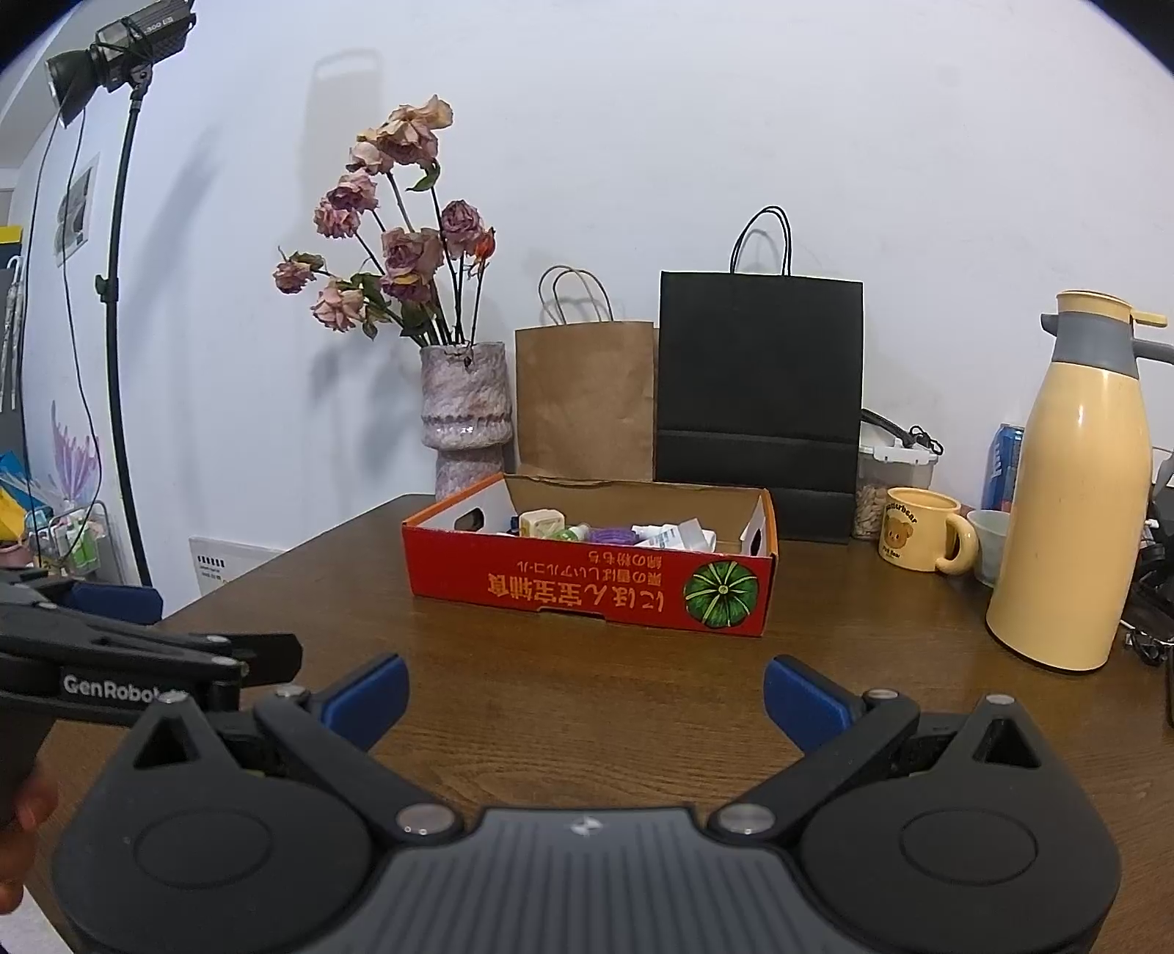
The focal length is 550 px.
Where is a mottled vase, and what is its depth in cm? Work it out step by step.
Location: (467, 415)
Edge pixels: (422, 423), (512, 418)
Span in the image = sqrt((512 - 422)^2 + (423 - 418)^2) = 90 px
True span ≈ 12.8 cm
Distance from the camera = focal length * true span / span in the image = 550 * 12.8 / 90 = 78.2 cm
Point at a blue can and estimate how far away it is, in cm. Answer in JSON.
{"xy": [1009, 439], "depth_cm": 59.5}
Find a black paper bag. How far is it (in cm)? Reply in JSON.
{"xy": [760, 356], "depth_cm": 60.9}
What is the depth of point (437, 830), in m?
0.054
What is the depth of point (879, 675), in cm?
35.8
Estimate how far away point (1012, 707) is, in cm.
7.1
